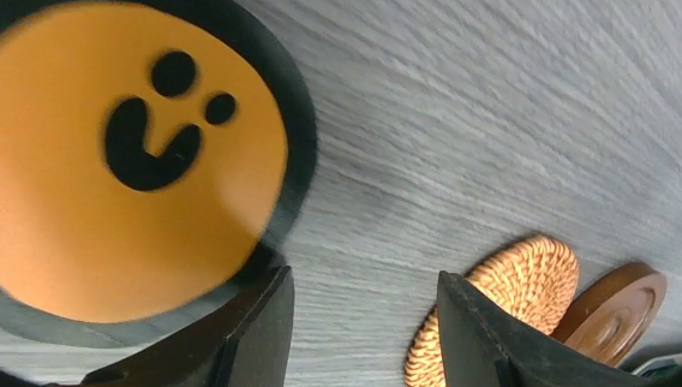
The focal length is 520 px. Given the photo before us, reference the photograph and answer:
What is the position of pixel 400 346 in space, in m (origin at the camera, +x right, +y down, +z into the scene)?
(0.024, 0.061, 0.203)

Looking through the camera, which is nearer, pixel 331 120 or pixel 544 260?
pixel 331 120

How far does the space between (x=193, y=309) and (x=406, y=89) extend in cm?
8.1

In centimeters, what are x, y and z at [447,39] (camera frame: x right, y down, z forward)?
(2.7, -3.9, 13.2)

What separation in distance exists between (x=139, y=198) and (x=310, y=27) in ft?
0.17

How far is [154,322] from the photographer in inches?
5.33

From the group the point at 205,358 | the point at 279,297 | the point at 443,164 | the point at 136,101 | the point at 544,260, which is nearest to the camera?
the point at 205,358

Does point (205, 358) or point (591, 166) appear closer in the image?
point (205, 358)

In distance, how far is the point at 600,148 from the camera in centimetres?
19.7

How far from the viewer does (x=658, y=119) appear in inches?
8.15

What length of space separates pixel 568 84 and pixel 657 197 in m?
0.12

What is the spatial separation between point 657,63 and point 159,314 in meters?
0.19

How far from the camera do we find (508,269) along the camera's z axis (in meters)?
0.20

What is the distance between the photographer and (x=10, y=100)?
0.09m

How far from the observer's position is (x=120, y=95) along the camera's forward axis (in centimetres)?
10.0

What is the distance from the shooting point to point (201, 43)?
0.10 metres

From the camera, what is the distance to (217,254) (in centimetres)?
13.2

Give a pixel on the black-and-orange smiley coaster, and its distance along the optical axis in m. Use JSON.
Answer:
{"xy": [103, 165], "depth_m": 0.105}
